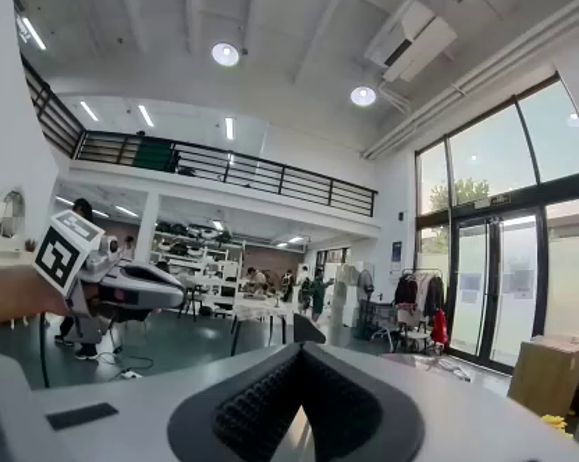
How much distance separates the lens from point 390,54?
112.92 inches

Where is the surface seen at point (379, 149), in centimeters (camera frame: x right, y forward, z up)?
(238.4, 522.0, 222.0)

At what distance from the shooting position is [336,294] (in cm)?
570.7

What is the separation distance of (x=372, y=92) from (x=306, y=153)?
216.2cm

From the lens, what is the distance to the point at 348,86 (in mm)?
4659

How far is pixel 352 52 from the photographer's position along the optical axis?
375.3cm

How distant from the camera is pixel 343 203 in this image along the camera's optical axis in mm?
5276

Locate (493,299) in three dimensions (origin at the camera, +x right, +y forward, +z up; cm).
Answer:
(311.8, 231.8, -102.9)

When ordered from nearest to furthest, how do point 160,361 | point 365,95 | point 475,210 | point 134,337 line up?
1. point 160,361
2. point 134,337
3. point 475,210
4. point 365,95

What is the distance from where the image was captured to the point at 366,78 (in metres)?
4.29

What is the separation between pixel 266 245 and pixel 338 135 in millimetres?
4325

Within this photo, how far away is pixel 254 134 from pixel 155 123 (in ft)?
12.05

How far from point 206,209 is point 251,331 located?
344.7 centimetres

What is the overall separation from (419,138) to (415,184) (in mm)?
1093

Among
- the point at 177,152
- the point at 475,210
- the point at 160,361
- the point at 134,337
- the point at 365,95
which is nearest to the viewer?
the point at 160,361

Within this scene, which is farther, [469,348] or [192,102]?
[192,102]

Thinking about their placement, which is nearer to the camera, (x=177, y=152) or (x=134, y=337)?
(x=134, y=337)

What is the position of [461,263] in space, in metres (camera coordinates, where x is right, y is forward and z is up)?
(3.043, 3.047, -0.554)

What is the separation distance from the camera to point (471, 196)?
3083 mm

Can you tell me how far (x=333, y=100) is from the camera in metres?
5.22

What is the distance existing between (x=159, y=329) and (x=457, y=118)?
6.75 m

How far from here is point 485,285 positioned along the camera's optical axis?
2516 mm
